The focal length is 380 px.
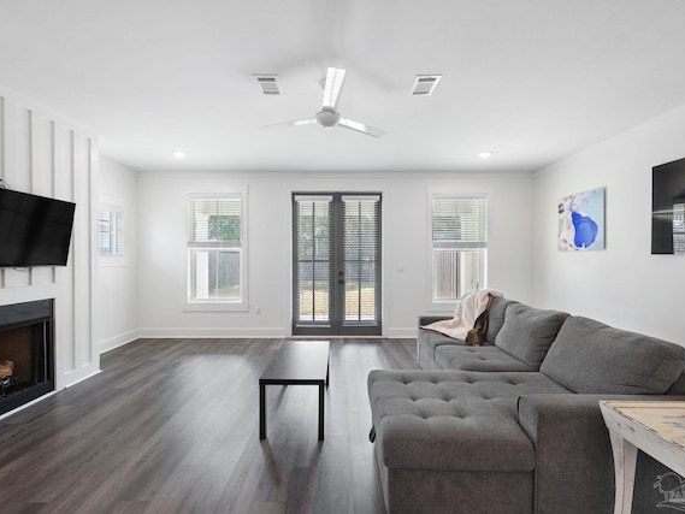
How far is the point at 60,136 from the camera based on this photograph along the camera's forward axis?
3623 mm

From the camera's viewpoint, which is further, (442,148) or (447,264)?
(447,264)

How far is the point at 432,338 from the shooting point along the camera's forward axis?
3.78 m

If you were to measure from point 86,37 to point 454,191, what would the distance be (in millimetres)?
5092

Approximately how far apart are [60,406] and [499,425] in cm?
353

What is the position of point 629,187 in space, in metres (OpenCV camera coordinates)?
(3.10, -0.76, 4.17)

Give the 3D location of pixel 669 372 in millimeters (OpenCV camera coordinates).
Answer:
(1589, 561, 1872)

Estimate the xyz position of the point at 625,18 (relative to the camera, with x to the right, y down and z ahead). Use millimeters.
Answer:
(1627, -1372, 2213)

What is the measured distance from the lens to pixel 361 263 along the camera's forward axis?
6.14 metres

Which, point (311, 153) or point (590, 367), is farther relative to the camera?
point (311, 153)

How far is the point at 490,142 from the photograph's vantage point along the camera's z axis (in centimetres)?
458

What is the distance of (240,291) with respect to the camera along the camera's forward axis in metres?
6.08

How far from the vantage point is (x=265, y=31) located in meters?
2.32

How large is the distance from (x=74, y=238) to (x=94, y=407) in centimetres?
171

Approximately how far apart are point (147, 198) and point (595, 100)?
234 inches

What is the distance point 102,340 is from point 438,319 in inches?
174

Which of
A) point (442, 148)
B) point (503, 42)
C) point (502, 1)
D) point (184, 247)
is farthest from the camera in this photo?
point (184, 247)

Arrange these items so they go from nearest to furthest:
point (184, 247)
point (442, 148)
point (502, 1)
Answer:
point (502, 1) → point (442, 148) → point (184, 247)

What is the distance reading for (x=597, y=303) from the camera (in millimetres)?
4701

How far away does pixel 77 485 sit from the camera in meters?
2.14

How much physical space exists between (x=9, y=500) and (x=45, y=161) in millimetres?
2799

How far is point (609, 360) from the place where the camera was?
2095 mm
